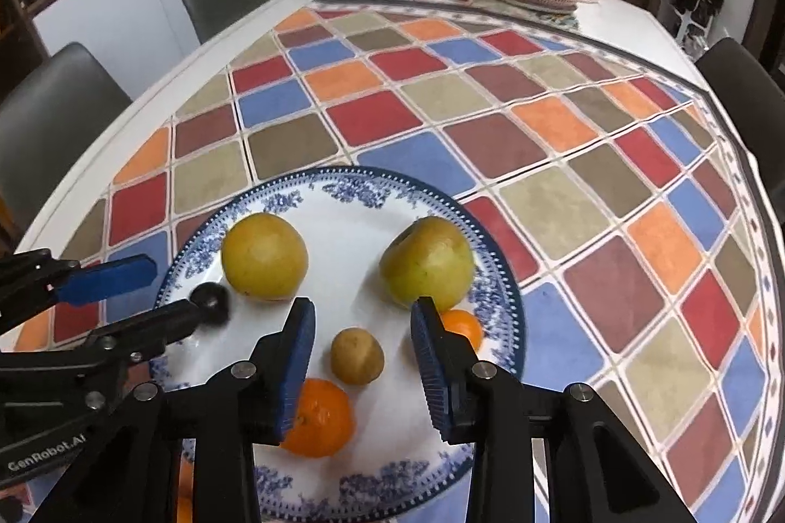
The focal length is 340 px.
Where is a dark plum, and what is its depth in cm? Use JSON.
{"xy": [210, 300], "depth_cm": 16.8}
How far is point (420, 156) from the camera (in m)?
0.252
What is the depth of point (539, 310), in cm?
17.3
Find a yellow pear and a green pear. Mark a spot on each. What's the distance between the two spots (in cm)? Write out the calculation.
Yellow pear: at (264, 256), depth ≈ 16.3 cm
Green pear: at (425, 261), depth ≈ 15.1 cm
Gap in the image plane ≈ 7.8 cm
Depth gap = 16.3 - 15.1 = 1.2 cm
Total distance = sqrt(gap in the image plane^2 + depth gap^2) = sqrt(7.8^2 + 1.2^2) = 7.9 cm
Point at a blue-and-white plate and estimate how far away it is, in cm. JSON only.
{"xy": [389, 490], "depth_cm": 11.7}
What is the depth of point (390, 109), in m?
0.291
